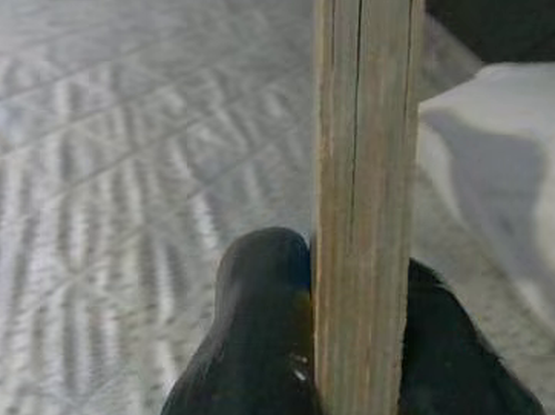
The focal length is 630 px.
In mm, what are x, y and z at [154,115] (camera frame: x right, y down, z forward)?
(-158, -118, 810)

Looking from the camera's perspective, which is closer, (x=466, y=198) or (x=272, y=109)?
(x=466, y=198)

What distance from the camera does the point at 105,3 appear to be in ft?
3.517

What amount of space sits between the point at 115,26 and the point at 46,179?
16.69 inches

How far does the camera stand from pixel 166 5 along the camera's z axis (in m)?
1.113

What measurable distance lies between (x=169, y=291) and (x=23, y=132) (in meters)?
0.305

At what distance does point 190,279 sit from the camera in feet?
1.914

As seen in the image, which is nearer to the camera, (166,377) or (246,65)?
(166,377)

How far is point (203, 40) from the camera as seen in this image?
101.8 cm

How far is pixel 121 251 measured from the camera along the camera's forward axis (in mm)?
599

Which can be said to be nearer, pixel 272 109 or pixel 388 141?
pixel 388 141

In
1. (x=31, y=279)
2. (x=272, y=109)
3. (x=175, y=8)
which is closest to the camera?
(x=31, y=279)

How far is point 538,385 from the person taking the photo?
554 mm

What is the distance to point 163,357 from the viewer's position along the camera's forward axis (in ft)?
1.655

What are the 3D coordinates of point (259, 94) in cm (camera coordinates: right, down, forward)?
(-2.5, -16.3, 90.7)

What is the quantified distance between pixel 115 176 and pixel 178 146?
0.100 metres

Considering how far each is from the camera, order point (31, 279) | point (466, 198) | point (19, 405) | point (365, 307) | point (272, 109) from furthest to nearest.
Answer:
point (272, 109)
point (466, 198)
point (31, 279)
point (19, 405)
point (365, 307)

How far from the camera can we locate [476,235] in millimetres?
692

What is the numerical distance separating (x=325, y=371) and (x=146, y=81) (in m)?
0.858

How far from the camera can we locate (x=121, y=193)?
2.199 ft

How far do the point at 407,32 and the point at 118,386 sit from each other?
46.2 centimetres

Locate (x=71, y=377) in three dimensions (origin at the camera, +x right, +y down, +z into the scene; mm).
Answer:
(-158, 130, 476)
